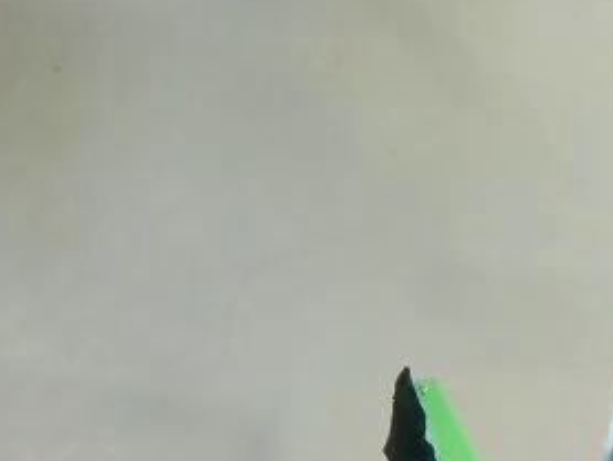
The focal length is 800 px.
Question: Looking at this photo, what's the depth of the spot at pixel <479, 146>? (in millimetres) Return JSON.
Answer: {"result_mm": 301}

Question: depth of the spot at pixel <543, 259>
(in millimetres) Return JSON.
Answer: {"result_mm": 315}

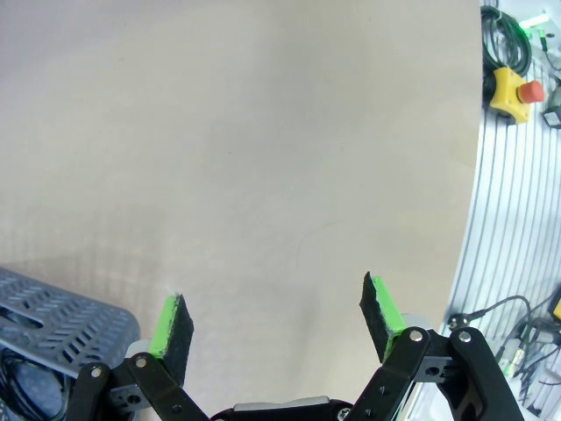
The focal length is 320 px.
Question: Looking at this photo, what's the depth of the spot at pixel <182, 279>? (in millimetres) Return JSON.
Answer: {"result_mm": 269}

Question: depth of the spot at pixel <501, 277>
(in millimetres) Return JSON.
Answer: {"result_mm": 491}

